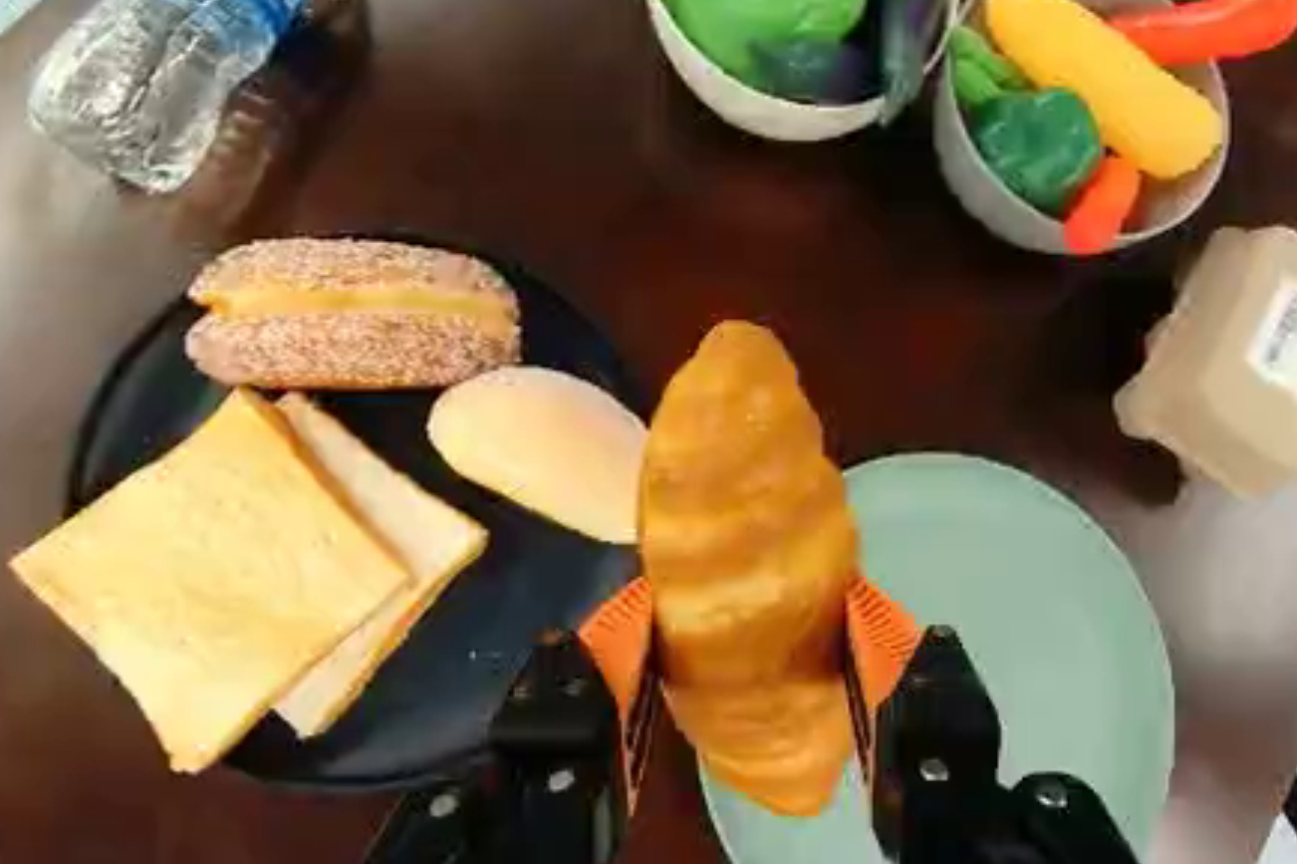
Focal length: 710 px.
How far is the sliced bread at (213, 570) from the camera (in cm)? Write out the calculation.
Physical size ≈ 10.8 cm
Edge pixels: (135, 475), (300, 675)
Size in the image = √((300 - 135)² + (675 - 475)²) = 259 px
Depth = focal length × physical size / size in the image = 710 × 10.8 / 259 = 29.6 cm
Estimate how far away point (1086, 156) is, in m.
0.364
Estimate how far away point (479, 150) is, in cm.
38.2
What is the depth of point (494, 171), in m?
0.382
